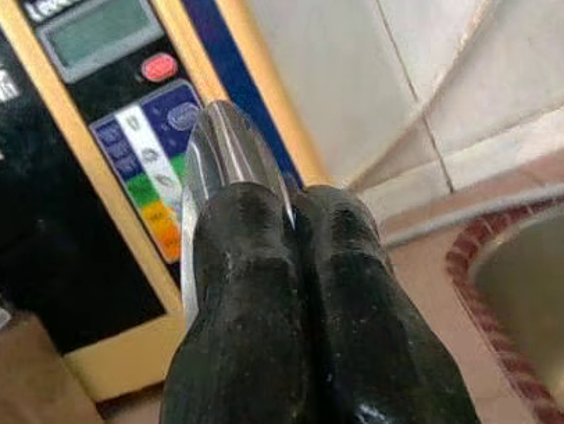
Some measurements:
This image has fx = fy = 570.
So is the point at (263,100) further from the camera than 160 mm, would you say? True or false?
True
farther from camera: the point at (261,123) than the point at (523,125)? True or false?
False
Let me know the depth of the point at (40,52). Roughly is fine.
About 313 mm
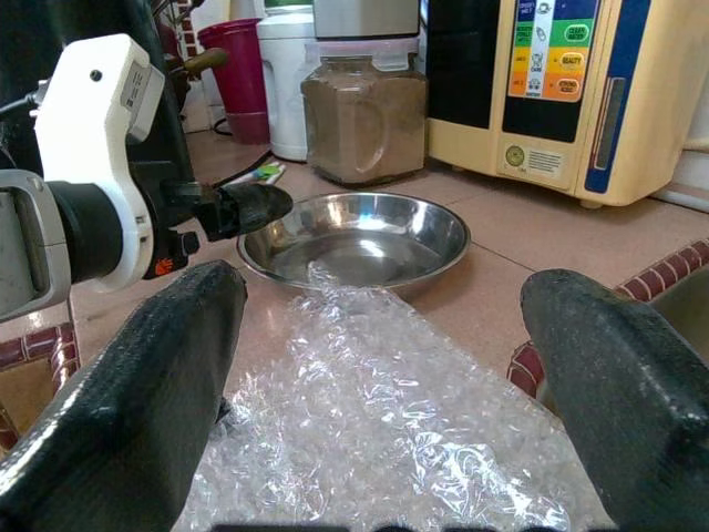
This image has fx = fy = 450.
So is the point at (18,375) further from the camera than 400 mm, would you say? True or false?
False
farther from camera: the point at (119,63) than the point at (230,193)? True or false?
False
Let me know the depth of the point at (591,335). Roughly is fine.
About 73 mm
